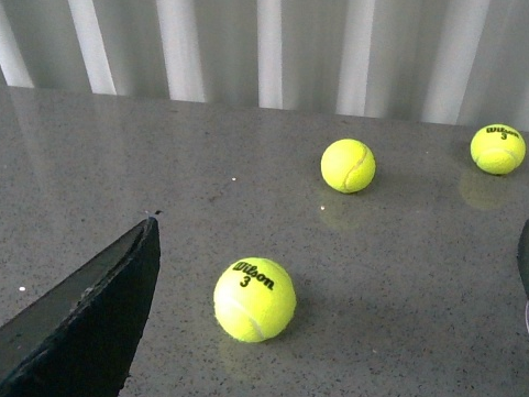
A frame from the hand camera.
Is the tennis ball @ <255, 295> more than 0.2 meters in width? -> no
